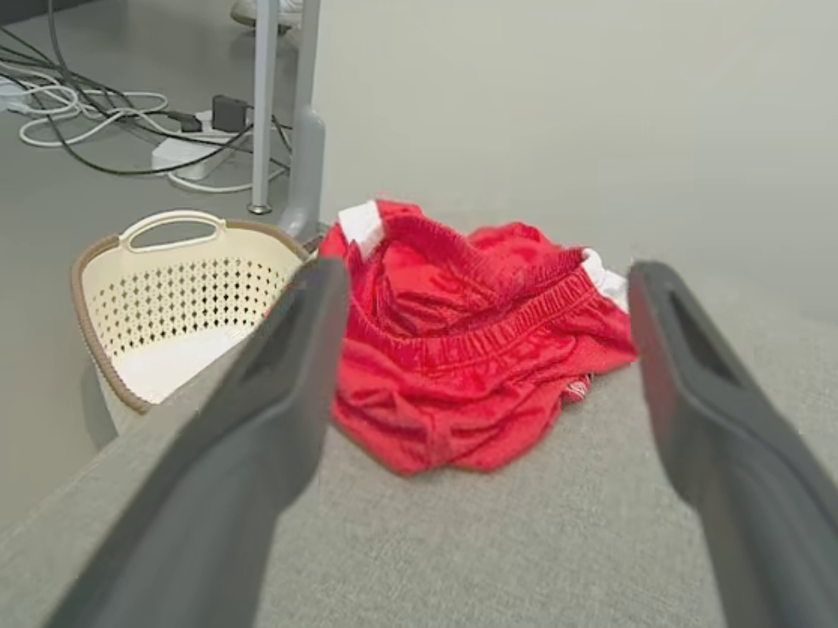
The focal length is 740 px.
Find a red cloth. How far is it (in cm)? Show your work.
Location: (487, 331)
Opposite edges: (470, 235), (492, 469)
Size in the image = √((492 − 470)² + (469 − 235)²) = 235 px
True size ≈ 12.0 cm
Distance = focal length × true size / size in the image = 740 × 12.0 / 235 = 37.8 cm
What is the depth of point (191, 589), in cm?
6.1
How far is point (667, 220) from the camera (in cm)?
84.8
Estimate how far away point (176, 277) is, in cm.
86.4
